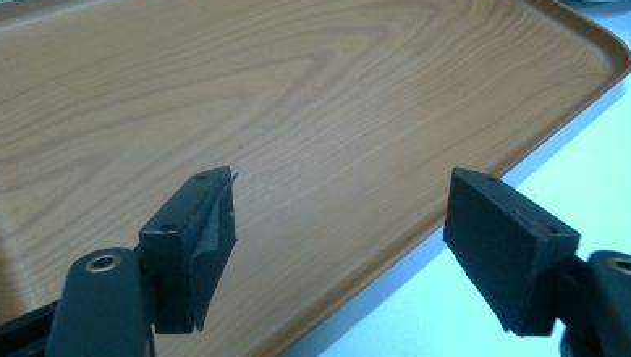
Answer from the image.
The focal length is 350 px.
depth of the surface at column 502, row 54
0.244 metres

What's the camera's distance to the surface at column 211, row 336?
0.136 metres

how about the surface at column 303, row 81, is it farther than 0.13 metres from the camera
Yes

Is the surface at column 12, row 58 further back in the scene than the surface at column 5, row 293?
Yes

